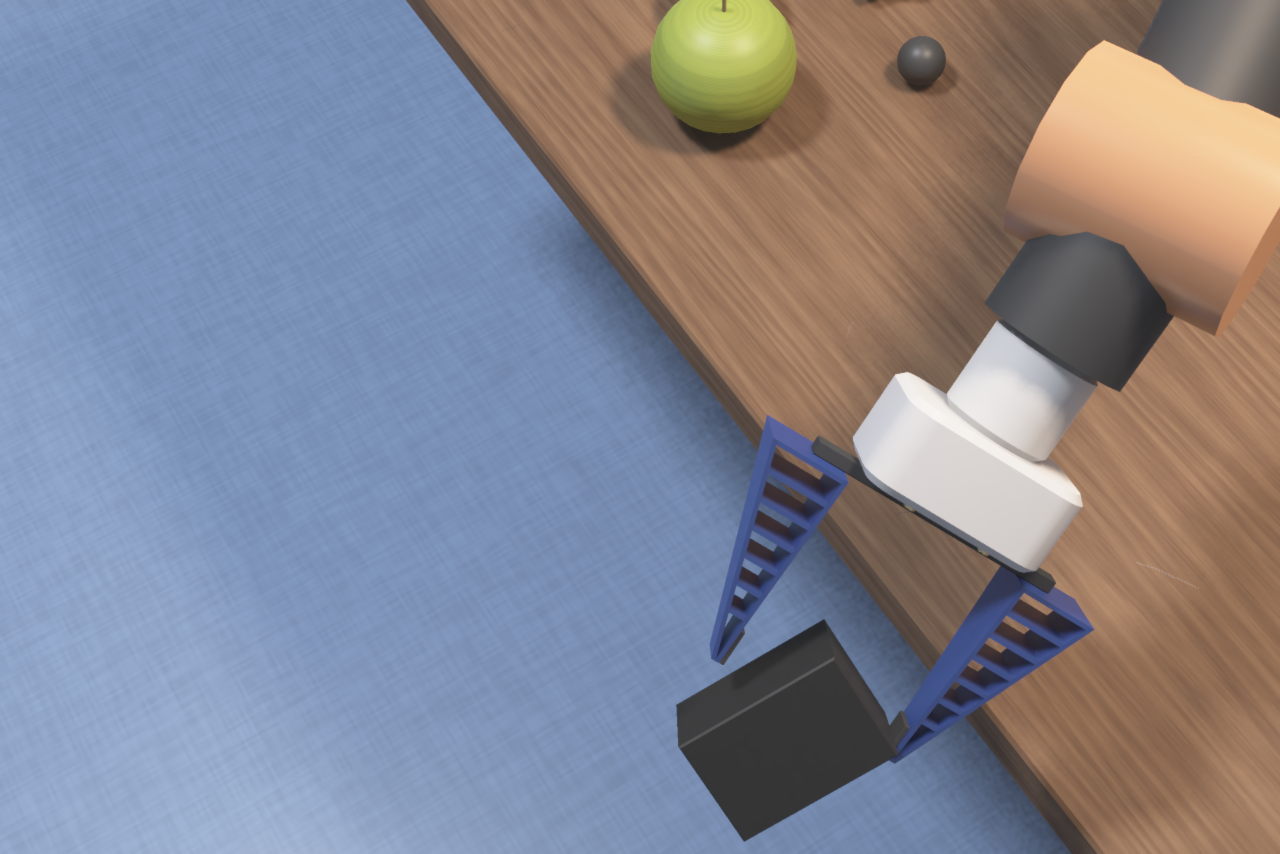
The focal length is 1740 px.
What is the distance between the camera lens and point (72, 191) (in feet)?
5.983

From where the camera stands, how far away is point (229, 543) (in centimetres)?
159.6

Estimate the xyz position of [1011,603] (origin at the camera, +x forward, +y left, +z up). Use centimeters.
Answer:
(67.6, -14.4, -6.8)

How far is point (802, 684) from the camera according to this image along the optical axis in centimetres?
68.0

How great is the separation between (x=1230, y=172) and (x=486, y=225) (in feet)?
4.067

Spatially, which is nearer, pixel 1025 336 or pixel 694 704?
pixel 1025 336

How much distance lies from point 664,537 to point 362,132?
58.7 centimetres

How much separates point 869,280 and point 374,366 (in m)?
0.858

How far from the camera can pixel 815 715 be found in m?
0.684

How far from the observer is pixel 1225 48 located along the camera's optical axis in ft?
2.071

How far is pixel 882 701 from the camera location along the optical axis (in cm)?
149.4

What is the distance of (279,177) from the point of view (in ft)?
5.987

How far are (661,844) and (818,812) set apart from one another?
133mm

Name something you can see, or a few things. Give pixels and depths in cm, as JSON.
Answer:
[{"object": "box", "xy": [784, 731], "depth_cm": 68.6}]

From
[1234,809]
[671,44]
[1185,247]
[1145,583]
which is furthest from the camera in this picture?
[671,44]

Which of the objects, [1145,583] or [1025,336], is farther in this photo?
[1145,583]

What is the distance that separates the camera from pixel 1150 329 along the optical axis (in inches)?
25.09

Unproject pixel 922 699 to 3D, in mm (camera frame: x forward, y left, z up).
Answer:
(704, -114, -110)
